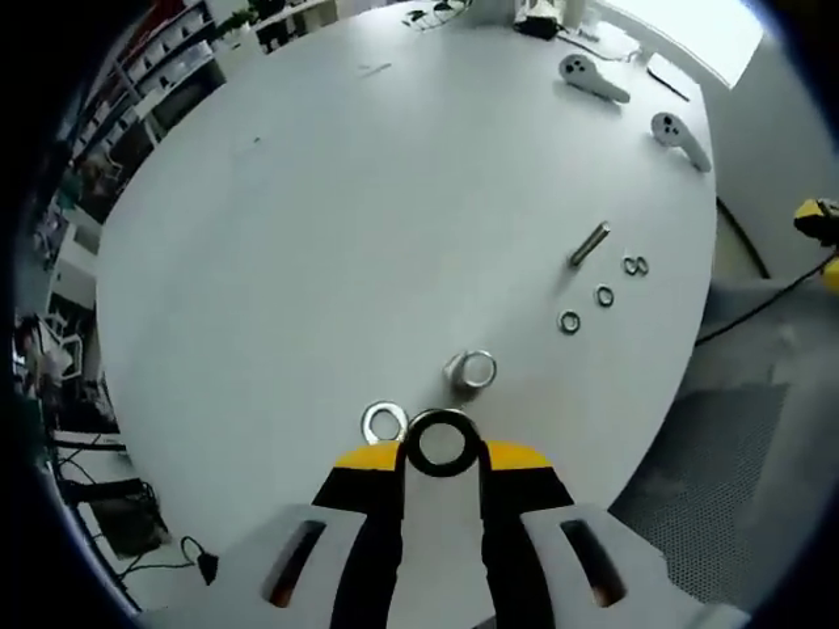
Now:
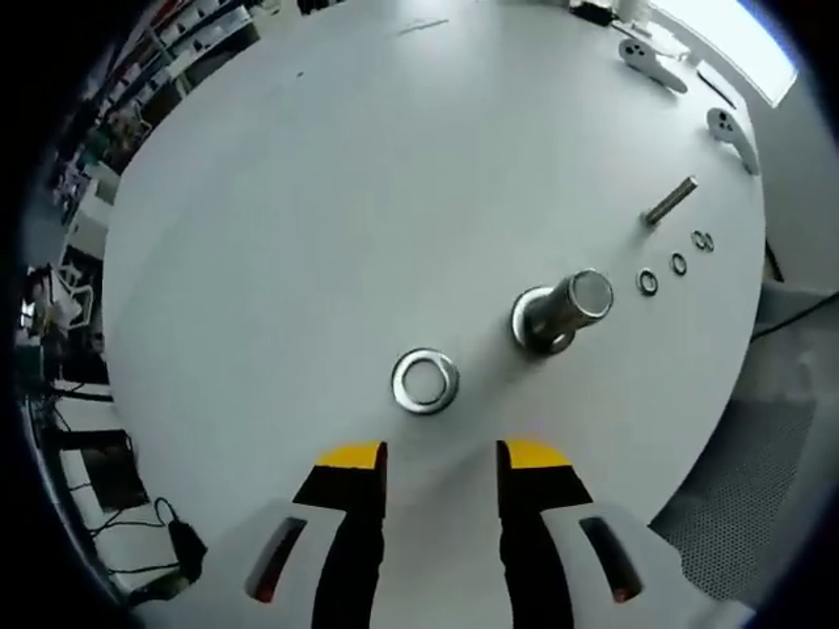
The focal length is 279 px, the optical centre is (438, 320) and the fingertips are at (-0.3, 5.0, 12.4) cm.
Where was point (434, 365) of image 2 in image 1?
[391, 413]
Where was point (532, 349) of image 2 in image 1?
[464, 393]
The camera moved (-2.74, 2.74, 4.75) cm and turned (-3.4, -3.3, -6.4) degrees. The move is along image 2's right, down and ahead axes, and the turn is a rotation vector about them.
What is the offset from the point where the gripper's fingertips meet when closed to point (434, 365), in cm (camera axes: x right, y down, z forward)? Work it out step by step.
Match in image 1: (391, 413)
Lens distortion: too large to triangulate
Depth by eye ≈ 14.9 cm
Right of the camera = (x - centre x) × depth / focal length = (434 - 438) × 14.9 / 279 = -0.2 cm
Down from the camera = (y - centre y) × depth / focal length = (365 - 320) × 14.9 / 279 = 2.4 cm
From the fingertips = (right, down, depth) - fingertips = (-0.2, 2.4, 14.9) - (-0.3, 5.0, 12.4) = (0.1, -2.6, 2.5) cm
Would closing now pinch that exact spot? no
